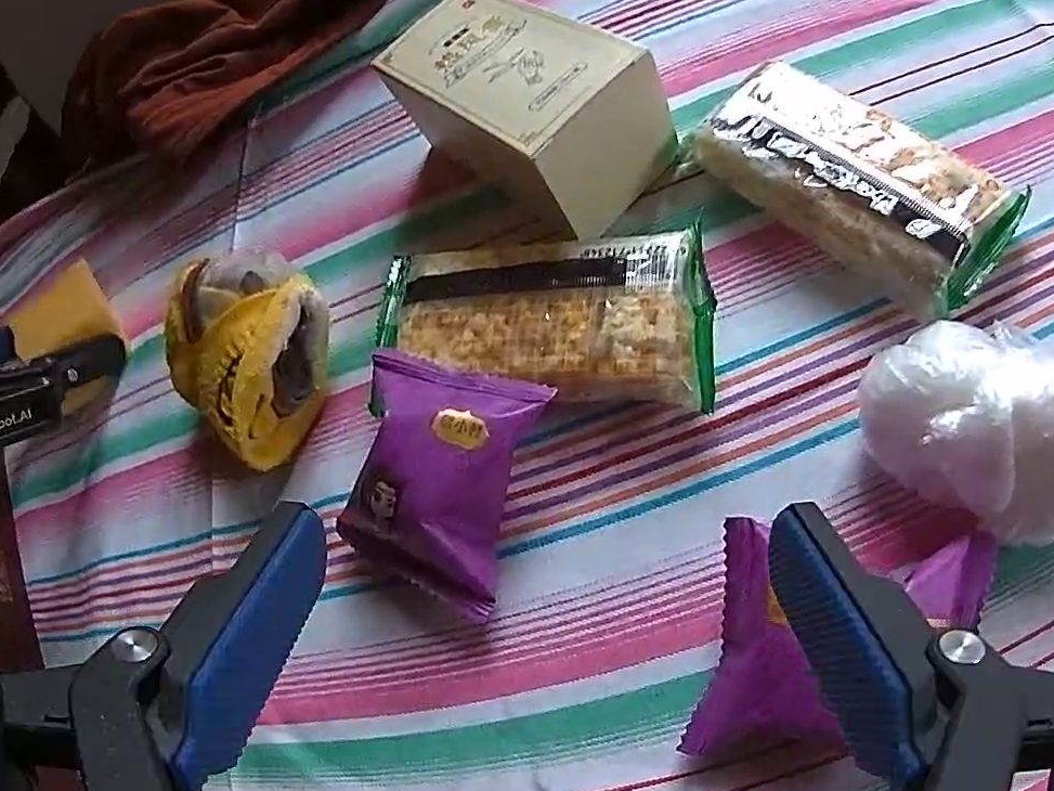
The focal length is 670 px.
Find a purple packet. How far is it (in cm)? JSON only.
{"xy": [425, 507], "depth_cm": 16.2}
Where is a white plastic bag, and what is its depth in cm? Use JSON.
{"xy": [1002, 429], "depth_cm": 11.7}
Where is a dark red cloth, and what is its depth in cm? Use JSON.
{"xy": [171, 73], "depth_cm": 30.5}
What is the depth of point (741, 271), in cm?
19.6
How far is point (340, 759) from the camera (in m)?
0.161
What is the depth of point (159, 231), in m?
0.322
